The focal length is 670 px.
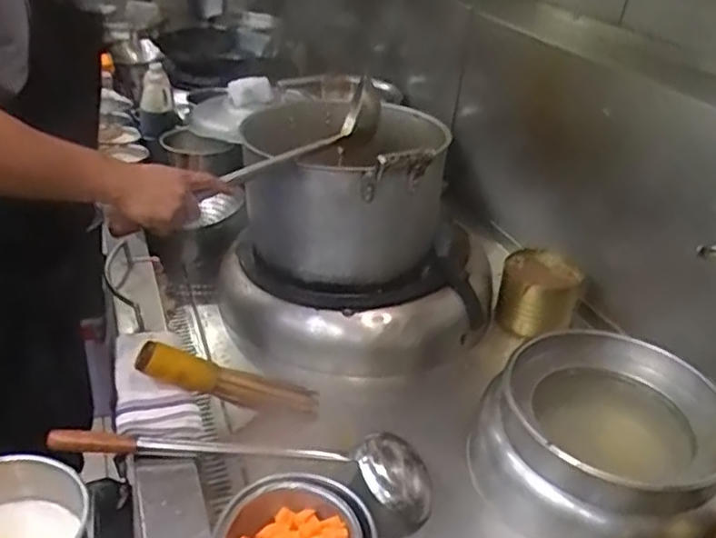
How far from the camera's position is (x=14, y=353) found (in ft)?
3.51

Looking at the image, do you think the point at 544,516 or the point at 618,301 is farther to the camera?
the point at 618,301

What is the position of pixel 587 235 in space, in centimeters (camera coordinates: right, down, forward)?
(47.7, -6.9, 140.2)

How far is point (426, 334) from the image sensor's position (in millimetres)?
1203

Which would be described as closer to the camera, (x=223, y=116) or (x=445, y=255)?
(x=445, y=255)

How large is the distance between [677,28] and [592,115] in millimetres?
330

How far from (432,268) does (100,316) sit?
999 mm

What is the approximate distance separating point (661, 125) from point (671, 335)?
36.7 centimetres

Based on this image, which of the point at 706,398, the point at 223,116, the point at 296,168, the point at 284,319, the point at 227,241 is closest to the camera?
the point at 706,398

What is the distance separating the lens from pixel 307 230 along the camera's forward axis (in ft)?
3.90

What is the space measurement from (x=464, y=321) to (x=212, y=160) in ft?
2.39

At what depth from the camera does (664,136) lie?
1.18m

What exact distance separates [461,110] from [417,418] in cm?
89.5

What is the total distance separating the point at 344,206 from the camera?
44.75 inches

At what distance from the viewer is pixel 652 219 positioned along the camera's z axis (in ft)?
4.02

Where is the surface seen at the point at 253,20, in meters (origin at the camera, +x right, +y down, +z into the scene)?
(-0.402, -0.959, 2.604)

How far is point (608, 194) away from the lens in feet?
4.37

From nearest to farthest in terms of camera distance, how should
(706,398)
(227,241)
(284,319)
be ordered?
1. (706,398)
2. (284,319)
3. (227,241)

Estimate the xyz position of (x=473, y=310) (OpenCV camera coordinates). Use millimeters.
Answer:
(211, 75, 1230)

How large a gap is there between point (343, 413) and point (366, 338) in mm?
154

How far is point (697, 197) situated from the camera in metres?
1.10

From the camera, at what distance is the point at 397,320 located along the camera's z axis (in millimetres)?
1177

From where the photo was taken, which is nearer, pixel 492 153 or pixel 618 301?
pixel 618 301
